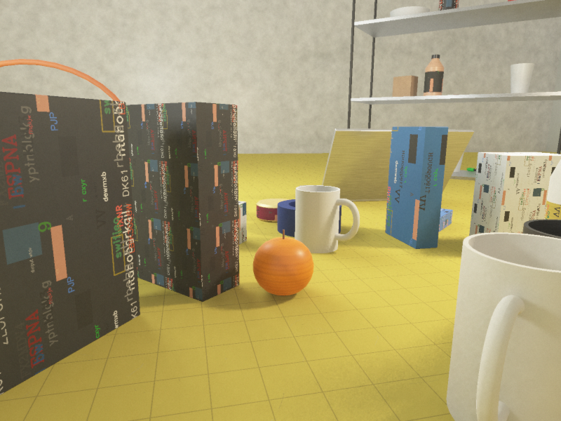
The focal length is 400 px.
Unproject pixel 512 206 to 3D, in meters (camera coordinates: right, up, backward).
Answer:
(0.331, 0.005, -0.567)

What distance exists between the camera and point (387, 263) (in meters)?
0.55

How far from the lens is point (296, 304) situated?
1.391 ft

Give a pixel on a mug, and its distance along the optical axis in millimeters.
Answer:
(529, 335), 212 millimeters

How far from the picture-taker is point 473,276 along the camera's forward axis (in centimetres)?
23.4

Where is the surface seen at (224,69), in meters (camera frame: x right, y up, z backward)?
(-0.379, 0.945, -2.675)

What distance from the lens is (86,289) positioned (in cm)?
33.4

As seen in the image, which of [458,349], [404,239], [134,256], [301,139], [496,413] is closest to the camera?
[496,413]

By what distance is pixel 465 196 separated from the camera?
1.10 metres

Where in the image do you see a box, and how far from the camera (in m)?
(185, 196), 0.415 m

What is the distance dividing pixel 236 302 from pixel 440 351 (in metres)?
0.20

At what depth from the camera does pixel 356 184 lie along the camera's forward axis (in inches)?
38.40

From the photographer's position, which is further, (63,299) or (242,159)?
(242,159)

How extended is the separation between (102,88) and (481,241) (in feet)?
1.55

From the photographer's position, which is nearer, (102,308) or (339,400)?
(339,400)

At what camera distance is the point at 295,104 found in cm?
283.2

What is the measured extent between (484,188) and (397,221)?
13.9cm

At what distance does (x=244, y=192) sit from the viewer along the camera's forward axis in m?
1.14

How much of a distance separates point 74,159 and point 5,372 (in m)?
0.16
